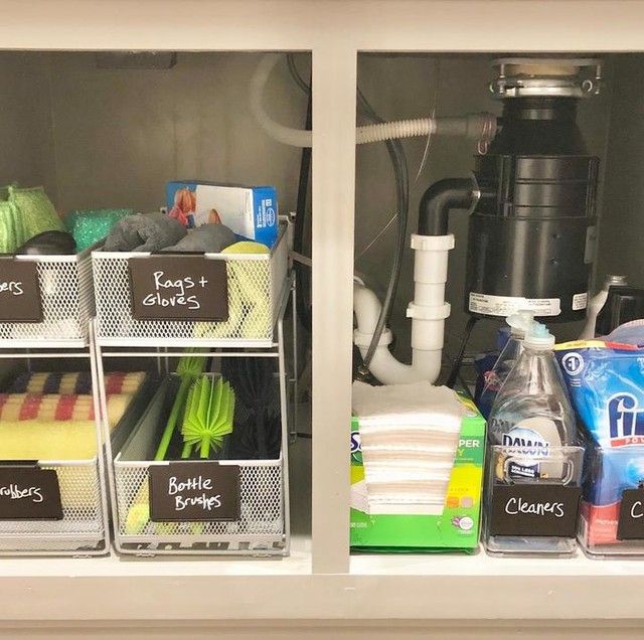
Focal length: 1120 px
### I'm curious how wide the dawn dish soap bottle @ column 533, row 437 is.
Approximately 0.10 m

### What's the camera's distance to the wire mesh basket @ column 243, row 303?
Approximately 1.21 m

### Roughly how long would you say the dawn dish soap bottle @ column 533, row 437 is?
Approximately 0.26 m

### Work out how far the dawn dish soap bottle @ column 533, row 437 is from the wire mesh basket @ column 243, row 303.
Approximately 0.35 m

